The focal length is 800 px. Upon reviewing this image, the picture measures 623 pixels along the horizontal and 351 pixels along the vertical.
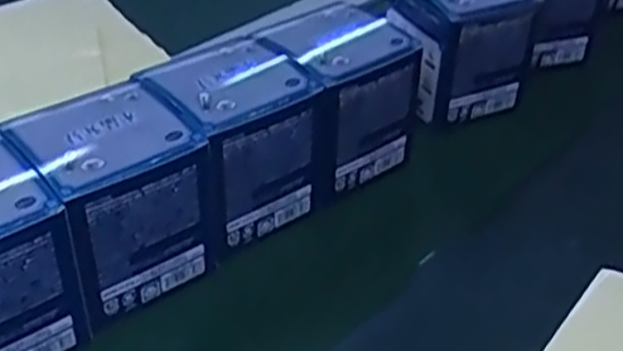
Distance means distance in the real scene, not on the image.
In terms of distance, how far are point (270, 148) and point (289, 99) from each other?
3.0 cm

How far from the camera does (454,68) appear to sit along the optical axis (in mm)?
554

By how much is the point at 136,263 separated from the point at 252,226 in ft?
0.266

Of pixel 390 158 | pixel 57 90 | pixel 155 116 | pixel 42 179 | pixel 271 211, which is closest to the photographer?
pixel 42 179

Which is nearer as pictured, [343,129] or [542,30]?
[343,129]

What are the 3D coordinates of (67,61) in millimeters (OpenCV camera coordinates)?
(-189, -88, 622)

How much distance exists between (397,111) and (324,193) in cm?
7.1

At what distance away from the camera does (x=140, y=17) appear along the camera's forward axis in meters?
1.737

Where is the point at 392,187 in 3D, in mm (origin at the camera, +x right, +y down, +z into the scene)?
(57, 8, 560)

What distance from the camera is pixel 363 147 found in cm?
50.8

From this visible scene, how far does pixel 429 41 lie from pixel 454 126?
0.071 m

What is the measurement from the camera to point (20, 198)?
14.28 inches

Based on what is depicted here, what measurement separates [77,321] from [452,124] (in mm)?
304

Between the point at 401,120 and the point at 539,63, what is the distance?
0.189 meters

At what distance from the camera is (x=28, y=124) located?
1.340ft

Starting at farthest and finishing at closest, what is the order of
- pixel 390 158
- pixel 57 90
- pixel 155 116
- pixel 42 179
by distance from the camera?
pixel 57 90
pixel 390 158
pixel 155 116
pixel 42 179

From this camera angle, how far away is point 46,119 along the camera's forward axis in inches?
16.27

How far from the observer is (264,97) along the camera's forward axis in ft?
1.437

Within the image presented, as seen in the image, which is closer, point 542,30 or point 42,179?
point 42,179

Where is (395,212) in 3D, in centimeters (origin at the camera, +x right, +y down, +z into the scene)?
(6.0, 2.7, 57.0)

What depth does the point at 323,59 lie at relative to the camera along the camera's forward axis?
18.66 inches

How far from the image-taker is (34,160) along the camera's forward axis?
0.386 metres

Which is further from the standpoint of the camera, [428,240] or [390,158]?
[428,240]
